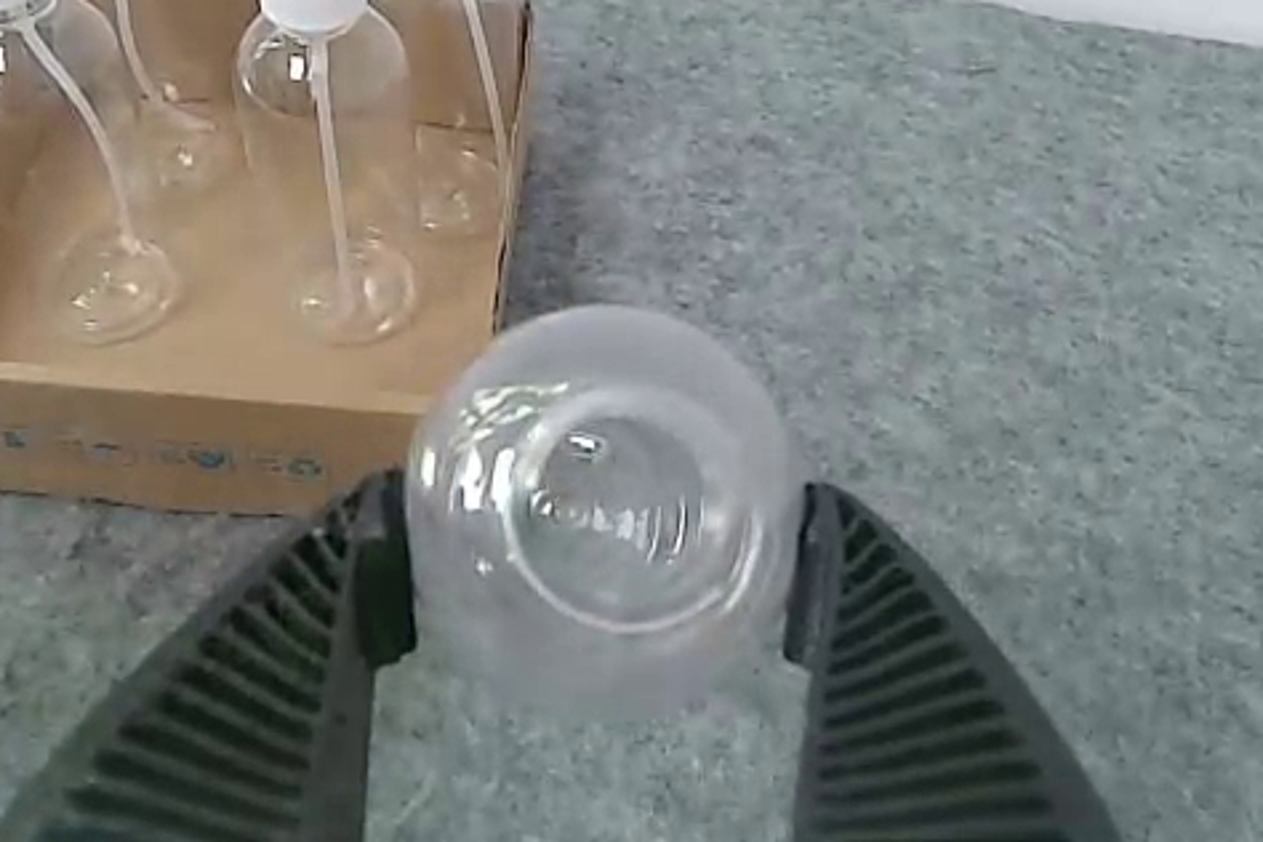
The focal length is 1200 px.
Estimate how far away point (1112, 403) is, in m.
0.338
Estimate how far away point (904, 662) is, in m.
0.099
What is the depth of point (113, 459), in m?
0.285
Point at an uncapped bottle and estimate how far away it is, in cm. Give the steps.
Location: (606, 486)
Endpoints: (583, 705), (620, 307)
Size in pixels = √((620 − 583)² + (705 − 307)²) = 400 px
Real size ≈ 4.3 cm
Distance = focal length × real size ÷ size in pixels = 1200 × 4.3 ÷ 400 = 12.9 cm
